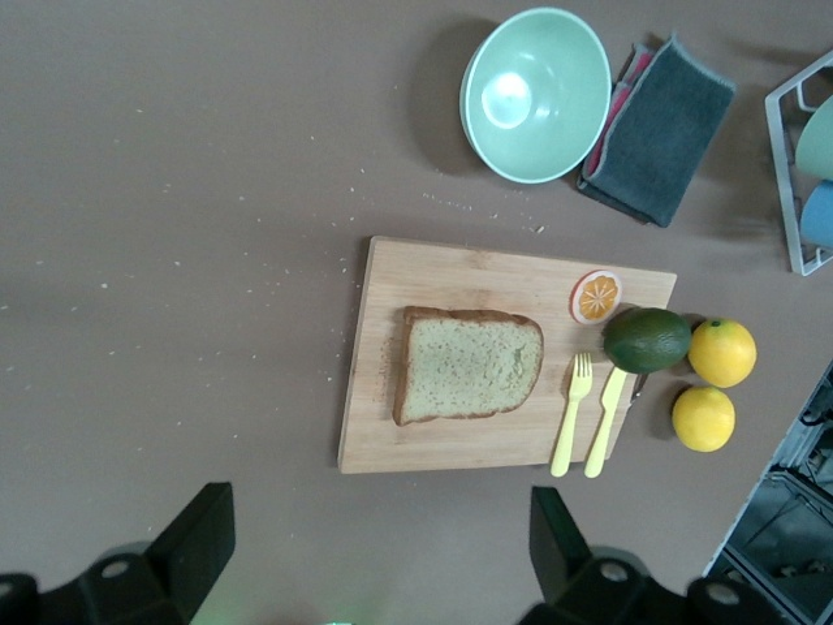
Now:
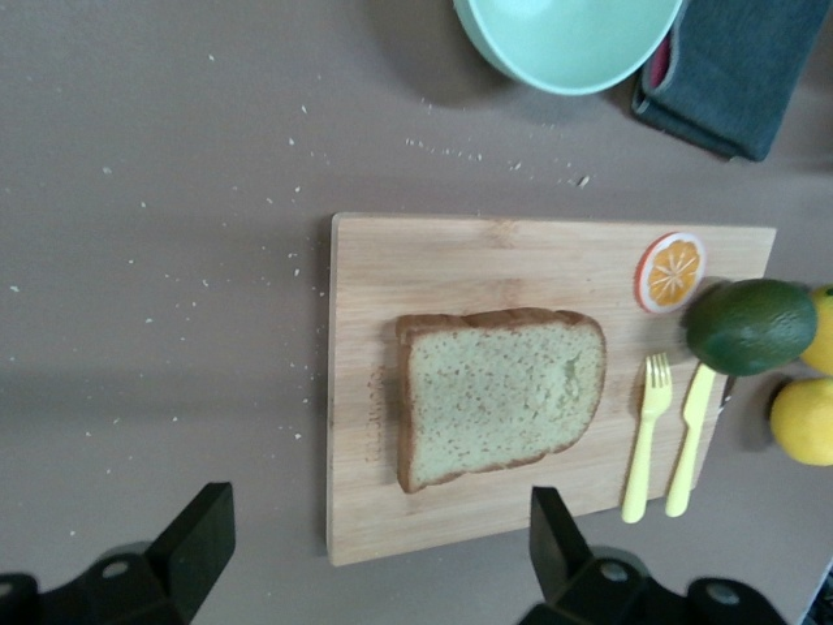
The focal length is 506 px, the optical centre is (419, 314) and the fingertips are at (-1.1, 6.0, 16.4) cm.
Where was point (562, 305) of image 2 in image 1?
[517, 311]
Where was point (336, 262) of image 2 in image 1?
[370, 267]
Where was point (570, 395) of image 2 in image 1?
[516, 373]
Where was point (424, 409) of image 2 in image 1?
[416, 369]
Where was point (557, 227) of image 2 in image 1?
[518, 258]
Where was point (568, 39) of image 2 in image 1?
[532, 143]
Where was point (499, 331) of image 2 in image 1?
[470, 323]
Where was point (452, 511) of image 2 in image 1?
[427, 446]
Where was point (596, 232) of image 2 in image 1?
[545, 264]
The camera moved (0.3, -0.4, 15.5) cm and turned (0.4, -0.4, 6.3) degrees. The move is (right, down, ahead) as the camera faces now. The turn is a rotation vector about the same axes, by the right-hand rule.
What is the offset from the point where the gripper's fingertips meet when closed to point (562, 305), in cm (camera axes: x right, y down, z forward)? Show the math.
Same point in image 1: (517, 311)
Lens distortion: small
With the camera's turn undone = (517, 311) rotated by (-0.4, 0.4, -6.3) degrees = (520, 304)
Disparity in x = 520 - 562 = -42 px
Pixels from centre = 520 - 419 = 101 px
Depth = (focal length × move right - pixels from centre × move ahead) / disparity = (506 × 0.3 - 101 × 15.5) / (-42) = (151.8 - 1565.5) / (-42) = -1413.7 / (-42) = 33.7 cm
Right of the camera = (x - centre x) × depth / focal length = (562 - 419) × 33.7 / 506 = 9.5 cm
Down from the camera = (y - centre y) × depth / focal length = (305 - 314) × 33.7 / 506 = -0.6 cm
Offset = (right, down, depth) - fingertips = (9.5, -0.6, 33.7) - (-1.1, 6.0, 16.4) = (10.6, -6.6, 17.3) cm
Between the fingers? no
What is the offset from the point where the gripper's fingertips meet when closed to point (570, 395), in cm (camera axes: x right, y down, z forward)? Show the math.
Same point in image 1: (516, 373)
Lens distortion: small
With the camera's turn undone = (516, 373) rotated by (-0.4, 0.4, -6.3) degrees = (526, 365)
Disparity in x = 526 - 570 = -44 px
Pixels from centre = 526 - 419 = 107 px
Depth = (focal length × move right - pixels from centre × move ahead) / disparity = (506 × 0.3 - 107 × 15.5) / (-44) = (151.8 - 1658.5) / (-44) = -1506.7 / (-44) = 34.2 cm
Right of the camera = (x - centre x) × depth / focal length = (570 - 419) × 34.2 / 506 = 10.2 cm
Down from the camera = (y - centre y) × depth / focal length = (395 - 314) × 34.2 / 506 = 5.5 cm
Offset = (right, down, depth) - fingertips = (10.2, 5.5, 34.2) - (-1.1, 6.0, 16.4) = (11.3, -0.5, 17.8) cm
Between the fingers? no
